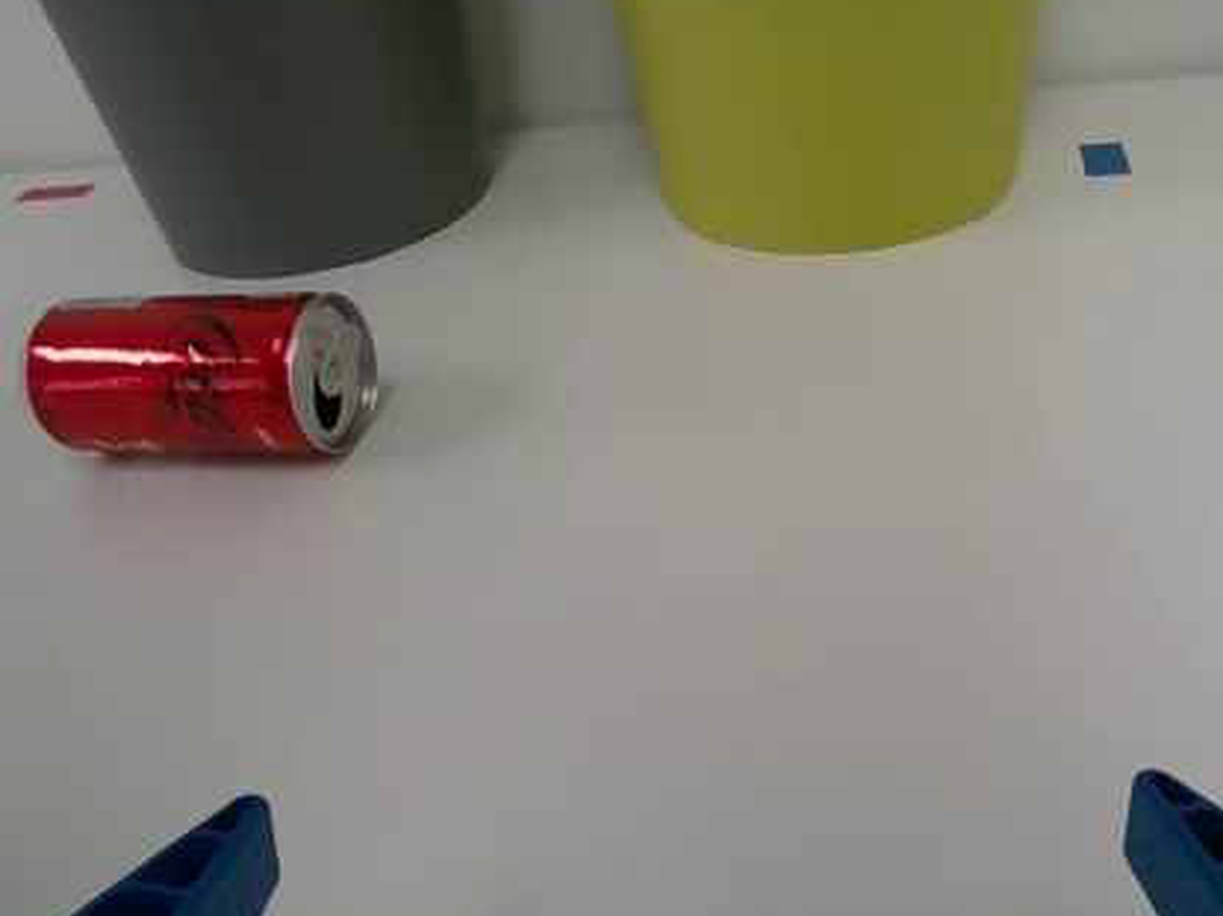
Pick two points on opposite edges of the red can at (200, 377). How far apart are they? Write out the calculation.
Real span ≈ 5.1 cm
Edge pixels: (200, 296), (200, 452)
Span in pixels = 452 - 296 = 156 px
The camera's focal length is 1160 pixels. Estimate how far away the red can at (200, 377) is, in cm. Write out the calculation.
Distance from the camera = focal length · real span / span in pixels = 1160 · 5.1 / 156 = 37.9 cm
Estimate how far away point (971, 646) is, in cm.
28.2
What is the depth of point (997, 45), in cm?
43.2
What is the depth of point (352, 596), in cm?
32.7
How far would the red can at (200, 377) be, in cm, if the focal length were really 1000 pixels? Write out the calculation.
Distance from the camera = focal length · real span / span in pixels = 1000 · 5.1 / 156 = 32.7 cm
